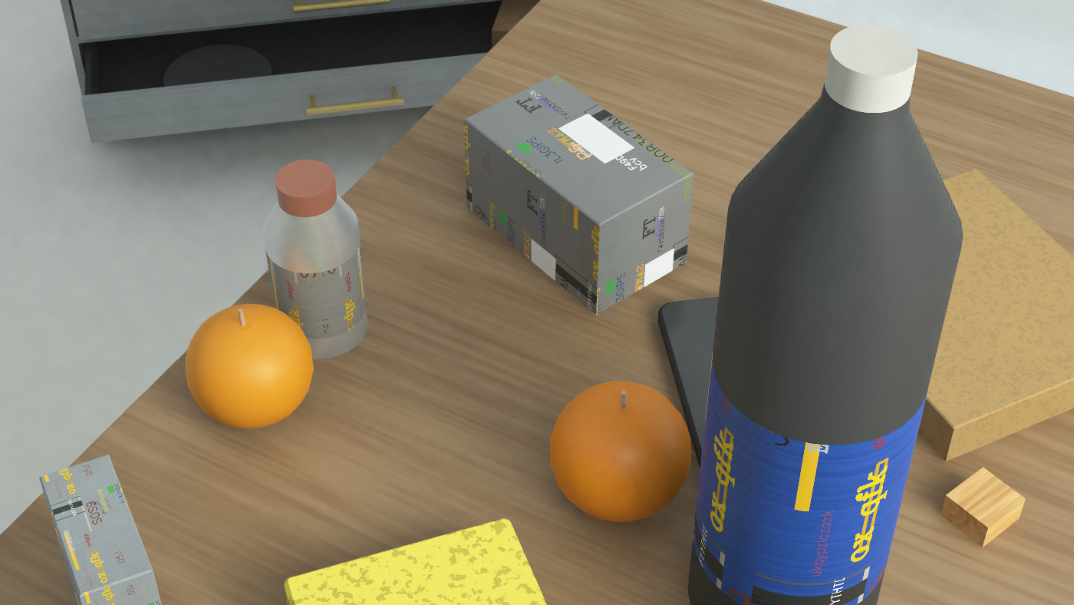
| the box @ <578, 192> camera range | 90.8 centimetres. |
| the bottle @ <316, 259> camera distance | 86.2 centimetres. |
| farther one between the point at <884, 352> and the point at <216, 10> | The point at <216, 10>. |
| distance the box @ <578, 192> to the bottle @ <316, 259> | 14.6 centimetres. |
